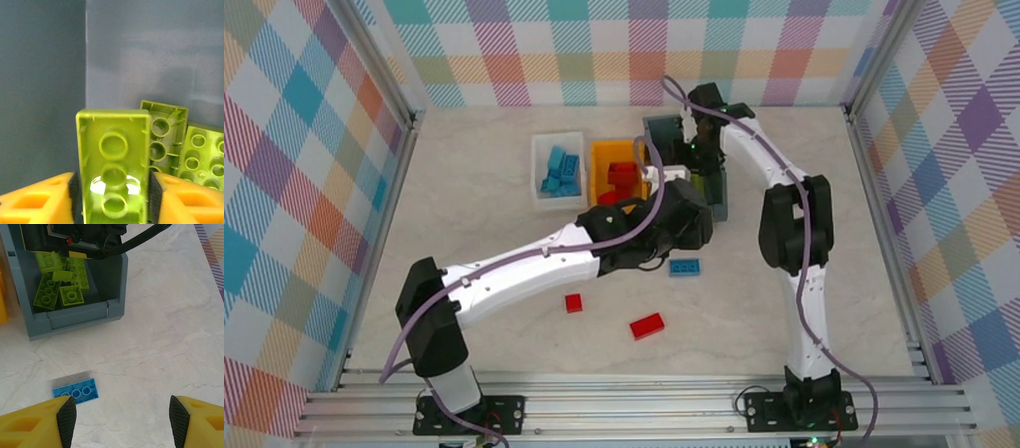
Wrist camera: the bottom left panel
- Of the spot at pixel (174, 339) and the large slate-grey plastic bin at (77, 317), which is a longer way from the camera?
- the spot at pixel (174, 339)
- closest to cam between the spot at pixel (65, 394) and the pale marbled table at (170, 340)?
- the spot at pixel (65, 394)
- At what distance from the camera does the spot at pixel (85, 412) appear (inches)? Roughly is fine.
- roughly 11 in
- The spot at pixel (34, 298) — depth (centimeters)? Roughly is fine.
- roughly 31 cm
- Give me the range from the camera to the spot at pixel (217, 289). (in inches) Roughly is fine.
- roughly 20 in
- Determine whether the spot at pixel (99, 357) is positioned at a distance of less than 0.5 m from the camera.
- yes
